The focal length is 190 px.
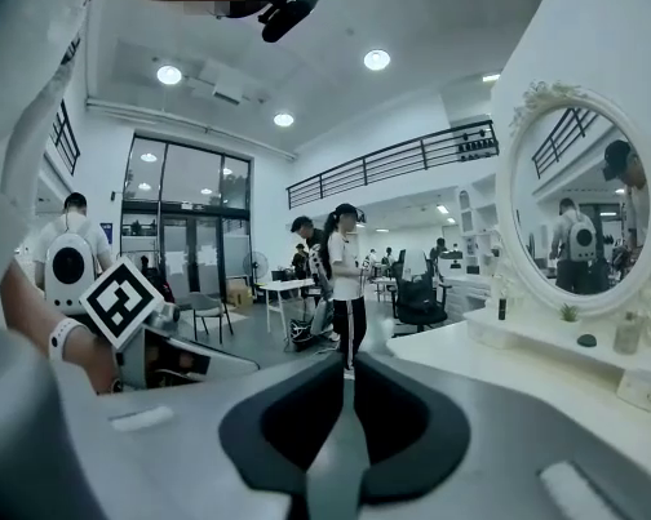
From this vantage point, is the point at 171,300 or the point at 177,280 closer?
the point at 171,300

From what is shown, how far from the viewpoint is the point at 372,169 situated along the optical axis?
4.314m

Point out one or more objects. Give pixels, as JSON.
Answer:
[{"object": "mirror", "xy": [580, 198]}]

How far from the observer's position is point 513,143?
429 mm

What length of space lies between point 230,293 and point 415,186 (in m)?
4.923

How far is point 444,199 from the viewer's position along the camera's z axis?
388.0 centimetres

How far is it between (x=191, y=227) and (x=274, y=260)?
7.952ft

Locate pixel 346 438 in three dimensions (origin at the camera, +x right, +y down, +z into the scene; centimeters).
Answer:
(10.0, 105.4, 93.7)

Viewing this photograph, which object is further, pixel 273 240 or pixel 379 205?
pixel 273 240

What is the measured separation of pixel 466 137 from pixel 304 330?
4.625 m

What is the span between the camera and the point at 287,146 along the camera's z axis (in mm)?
5879

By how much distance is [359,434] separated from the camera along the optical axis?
0.955m

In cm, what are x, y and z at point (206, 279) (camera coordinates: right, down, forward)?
(-303.8, 49.8, 469.4)

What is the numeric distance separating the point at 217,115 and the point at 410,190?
5.276m

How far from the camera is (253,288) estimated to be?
16.836 ft

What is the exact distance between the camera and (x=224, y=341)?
2.514 m

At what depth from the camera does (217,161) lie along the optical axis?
16.182 ft
